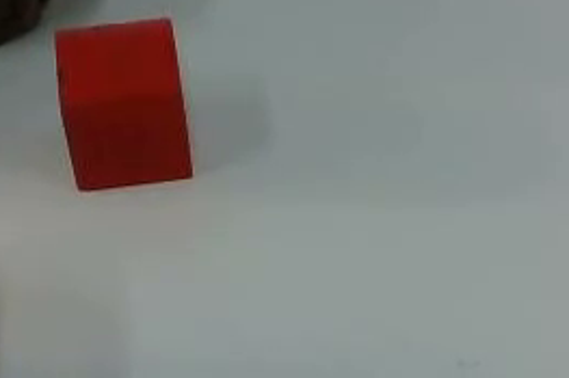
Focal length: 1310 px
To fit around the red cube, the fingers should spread 4.7 centimeters.
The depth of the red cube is 53.4 centimeters.
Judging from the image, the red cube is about 6.7 centimeters long.
